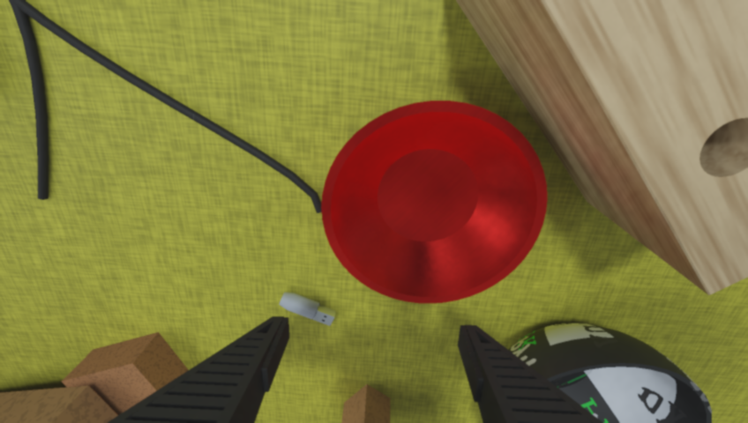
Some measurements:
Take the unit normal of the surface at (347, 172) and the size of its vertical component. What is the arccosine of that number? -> 49°
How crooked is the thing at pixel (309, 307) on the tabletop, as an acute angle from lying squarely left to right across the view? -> 25°
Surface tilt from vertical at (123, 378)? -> 90°
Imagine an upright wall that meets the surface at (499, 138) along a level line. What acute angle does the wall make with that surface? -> 39°
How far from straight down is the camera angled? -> 25°
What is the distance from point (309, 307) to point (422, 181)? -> 107 millimetres
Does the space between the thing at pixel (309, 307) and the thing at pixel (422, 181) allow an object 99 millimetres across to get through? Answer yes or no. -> no
